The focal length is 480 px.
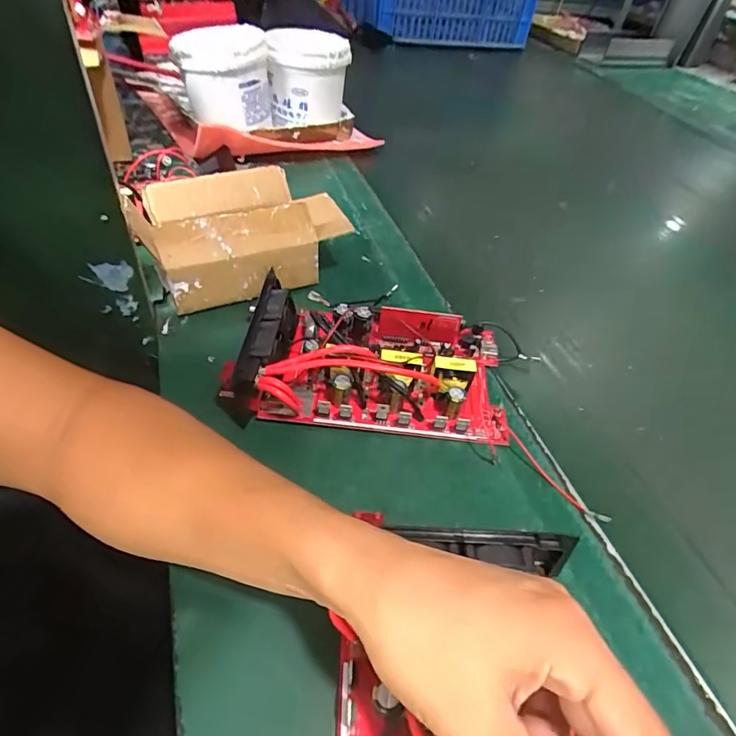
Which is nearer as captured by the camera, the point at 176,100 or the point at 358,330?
the point at 358,330

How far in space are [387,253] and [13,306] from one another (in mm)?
360

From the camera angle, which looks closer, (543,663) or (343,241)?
(543,663)

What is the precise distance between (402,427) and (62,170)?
11.11 inches

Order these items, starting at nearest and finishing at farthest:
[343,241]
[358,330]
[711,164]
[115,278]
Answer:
[115,278], [358,330], [343,241], [711,164]

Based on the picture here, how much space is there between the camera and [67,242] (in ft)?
1.071

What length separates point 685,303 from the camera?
1306 millimetres

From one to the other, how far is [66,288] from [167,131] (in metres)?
0.468

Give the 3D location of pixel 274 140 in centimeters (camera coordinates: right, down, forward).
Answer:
(-12.9, -31.2, 65.5)

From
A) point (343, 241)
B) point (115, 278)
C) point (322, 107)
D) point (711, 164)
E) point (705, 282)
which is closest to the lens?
point (115, 278)

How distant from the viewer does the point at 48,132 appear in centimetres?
27.1

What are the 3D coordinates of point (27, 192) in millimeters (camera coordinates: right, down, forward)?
(-213, -110, 298)

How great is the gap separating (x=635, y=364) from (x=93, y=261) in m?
1.647

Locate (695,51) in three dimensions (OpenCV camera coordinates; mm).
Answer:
(996, -963, 1452)

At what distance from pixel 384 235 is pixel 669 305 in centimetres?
113.3

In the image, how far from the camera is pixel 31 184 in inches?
11.59

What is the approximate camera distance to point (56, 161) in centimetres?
28.2

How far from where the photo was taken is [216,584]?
29.7 centimetres

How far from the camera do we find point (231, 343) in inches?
17.16

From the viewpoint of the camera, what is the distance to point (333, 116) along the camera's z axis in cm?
71.8

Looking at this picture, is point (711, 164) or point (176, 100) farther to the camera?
point (711, 164)

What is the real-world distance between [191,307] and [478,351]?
0.888 ft

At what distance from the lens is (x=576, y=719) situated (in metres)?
0.179
